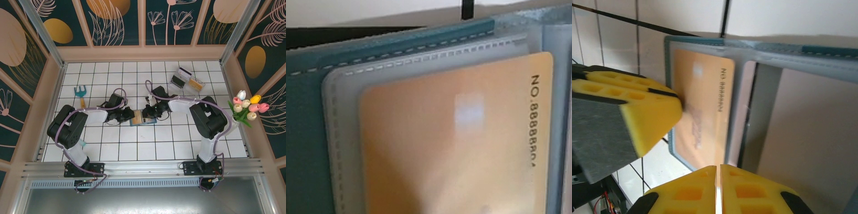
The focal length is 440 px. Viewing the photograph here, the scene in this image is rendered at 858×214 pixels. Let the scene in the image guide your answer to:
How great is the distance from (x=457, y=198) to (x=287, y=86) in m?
0.047

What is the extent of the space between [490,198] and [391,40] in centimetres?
4.6

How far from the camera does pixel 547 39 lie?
0.107 meters

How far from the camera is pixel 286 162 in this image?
0.251 feet

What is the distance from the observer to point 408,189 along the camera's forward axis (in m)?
0.091

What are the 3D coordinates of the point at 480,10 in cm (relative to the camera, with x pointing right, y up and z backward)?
(1.2, 2.3, -10.5)

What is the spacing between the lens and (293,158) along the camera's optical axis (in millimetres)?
77

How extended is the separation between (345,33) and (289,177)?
2.8cm

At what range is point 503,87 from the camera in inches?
3.90

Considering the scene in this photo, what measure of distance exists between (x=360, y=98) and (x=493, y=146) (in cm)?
3.7

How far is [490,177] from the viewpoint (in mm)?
104

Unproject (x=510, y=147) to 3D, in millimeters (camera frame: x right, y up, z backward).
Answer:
(19, -10, -105)

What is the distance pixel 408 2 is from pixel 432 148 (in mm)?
31

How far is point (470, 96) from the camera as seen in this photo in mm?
94

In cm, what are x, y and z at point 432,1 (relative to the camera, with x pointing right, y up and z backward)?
(0.1, 2.3, -9.4)

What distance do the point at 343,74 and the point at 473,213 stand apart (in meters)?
0.048

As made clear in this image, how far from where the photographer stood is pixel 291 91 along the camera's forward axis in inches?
2.92

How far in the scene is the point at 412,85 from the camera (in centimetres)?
8.5
